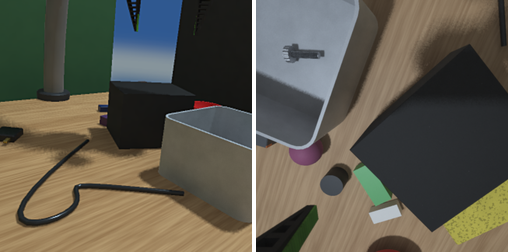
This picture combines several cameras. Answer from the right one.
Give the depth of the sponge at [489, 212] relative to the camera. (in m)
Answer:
0.260 m.
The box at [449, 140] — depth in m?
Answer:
0.181 m.
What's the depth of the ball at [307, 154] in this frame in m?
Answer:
0.276 m.
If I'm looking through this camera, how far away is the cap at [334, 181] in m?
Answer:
0.294 m.
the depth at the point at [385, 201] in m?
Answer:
0.300 m.
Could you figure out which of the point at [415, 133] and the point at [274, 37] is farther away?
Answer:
The point at [274, 37].
